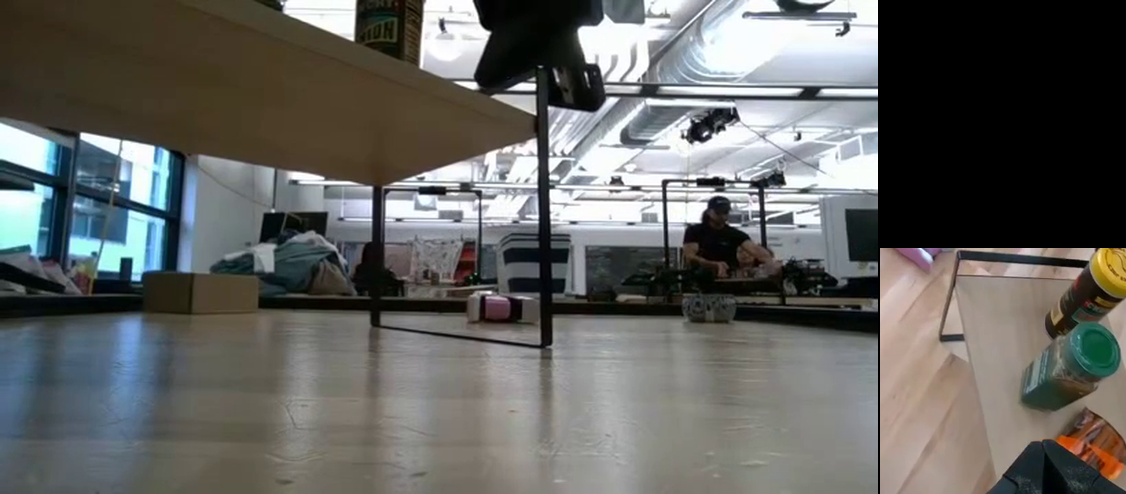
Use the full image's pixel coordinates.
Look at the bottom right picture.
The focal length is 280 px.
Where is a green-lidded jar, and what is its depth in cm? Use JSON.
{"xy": [1075, 367], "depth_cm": 22.5}
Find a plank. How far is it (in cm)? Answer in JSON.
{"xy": [1003, 358], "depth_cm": 29.9}
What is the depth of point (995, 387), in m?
0.287
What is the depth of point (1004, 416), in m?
0.281
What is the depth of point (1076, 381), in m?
0.236
